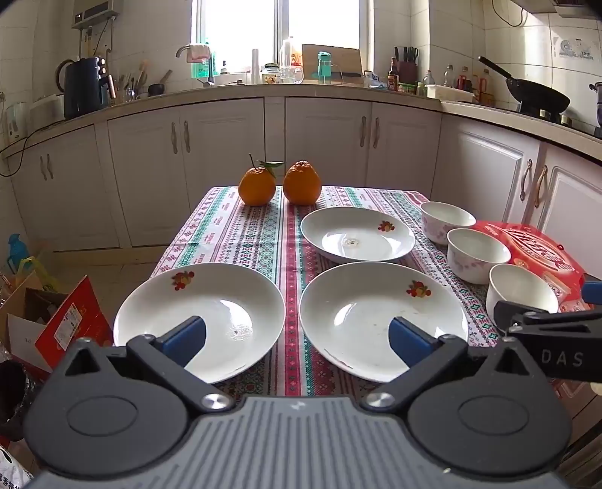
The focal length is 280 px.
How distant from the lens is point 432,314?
294 mm

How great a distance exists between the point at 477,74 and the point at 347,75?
31.55 inches

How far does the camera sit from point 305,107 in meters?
1.07

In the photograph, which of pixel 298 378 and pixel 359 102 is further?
pixel 359 102

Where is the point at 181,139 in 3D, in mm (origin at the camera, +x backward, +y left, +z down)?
(-1075, 509, -493)

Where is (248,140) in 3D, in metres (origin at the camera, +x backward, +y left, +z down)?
(-1.121, 0.212, -0.479)

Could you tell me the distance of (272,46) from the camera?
1.37 m

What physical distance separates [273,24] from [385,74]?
76.4 centimetres

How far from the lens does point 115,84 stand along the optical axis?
1.20 meters

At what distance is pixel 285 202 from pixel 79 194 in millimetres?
1239

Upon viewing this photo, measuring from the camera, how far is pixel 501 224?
0.58 meters

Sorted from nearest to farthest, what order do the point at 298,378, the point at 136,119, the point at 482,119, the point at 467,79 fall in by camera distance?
the point at 298,378, the point at 482,119, the point at 136,119, the point at 467,79

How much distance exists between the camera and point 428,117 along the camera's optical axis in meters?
1.11

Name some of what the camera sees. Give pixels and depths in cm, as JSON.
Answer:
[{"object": "cluttered counter", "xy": [263, 92], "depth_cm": 99.7}, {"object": "near-middle plate", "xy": [380, 316], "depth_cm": 30.1}]

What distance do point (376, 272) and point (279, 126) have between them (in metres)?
0.96

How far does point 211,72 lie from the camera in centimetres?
124.0

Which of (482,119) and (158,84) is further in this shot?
(158,84)

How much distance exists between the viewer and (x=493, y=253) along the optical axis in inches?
14.54
